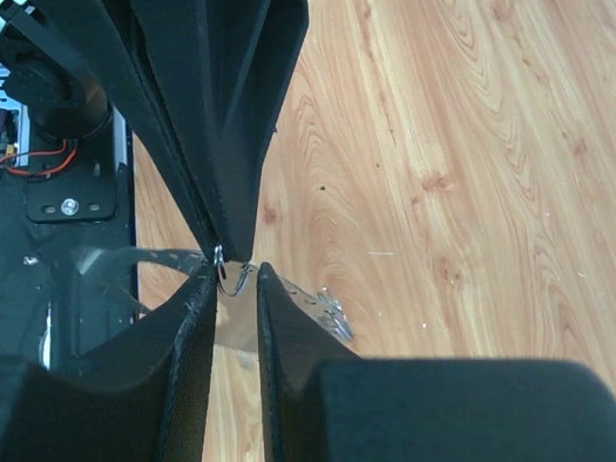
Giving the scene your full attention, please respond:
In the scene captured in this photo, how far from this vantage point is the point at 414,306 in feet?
1.479

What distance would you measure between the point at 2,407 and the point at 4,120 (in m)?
0.460

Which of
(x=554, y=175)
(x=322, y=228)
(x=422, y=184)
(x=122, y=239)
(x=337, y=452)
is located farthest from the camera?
(x=554, y=175)

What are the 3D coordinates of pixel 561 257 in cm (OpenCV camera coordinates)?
(24.0, 2.4, 50.8)

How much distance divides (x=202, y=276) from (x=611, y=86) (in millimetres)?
636

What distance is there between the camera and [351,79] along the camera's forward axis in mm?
518

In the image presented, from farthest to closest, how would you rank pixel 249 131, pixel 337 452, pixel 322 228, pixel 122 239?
pixel 322 228 → pixel 122 239 → pixel 249 131 → pixel 337 452

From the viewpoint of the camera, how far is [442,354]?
44.2cm

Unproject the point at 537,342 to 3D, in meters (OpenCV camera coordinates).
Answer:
(0.200, 0.098, 0.469)

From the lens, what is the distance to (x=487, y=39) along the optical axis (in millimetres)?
587

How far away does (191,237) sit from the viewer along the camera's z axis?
41.9 centimetres

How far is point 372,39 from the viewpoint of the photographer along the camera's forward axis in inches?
21.41

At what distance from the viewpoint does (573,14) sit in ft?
2.091

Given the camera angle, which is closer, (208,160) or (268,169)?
(208,160)

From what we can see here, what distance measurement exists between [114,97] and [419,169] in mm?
418

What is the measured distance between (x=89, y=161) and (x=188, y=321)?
1.184 ft

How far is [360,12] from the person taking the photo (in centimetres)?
55.3

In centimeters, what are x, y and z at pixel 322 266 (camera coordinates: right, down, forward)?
(1.1, 3.0, 44.0)

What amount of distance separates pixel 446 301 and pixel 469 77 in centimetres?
25.5

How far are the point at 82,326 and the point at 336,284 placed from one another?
0.681ft

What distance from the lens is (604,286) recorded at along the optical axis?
50.9 cm

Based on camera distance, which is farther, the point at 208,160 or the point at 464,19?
the point at 464,19

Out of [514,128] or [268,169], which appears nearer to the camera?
[268,169]
